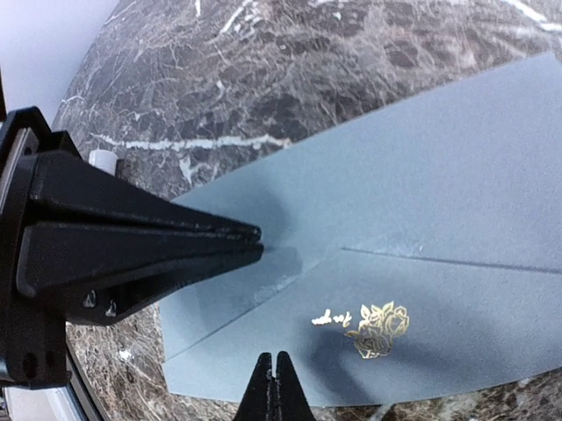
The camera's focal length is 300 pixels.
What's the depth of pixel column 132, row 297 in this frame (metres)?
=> Roughly 0.11 m.
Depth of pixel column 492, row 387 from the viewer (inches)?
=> Roughly 3 in.
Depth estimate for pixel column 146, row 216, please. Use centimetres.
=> Roughly 8 cm.
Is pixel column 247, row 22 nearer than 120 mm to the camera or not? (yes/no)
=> No.
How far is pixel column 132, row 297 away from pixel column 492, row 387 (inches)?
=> Roughly 5 in.
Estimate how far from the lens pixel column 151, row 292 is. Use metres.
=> Roughly 0.11 m.
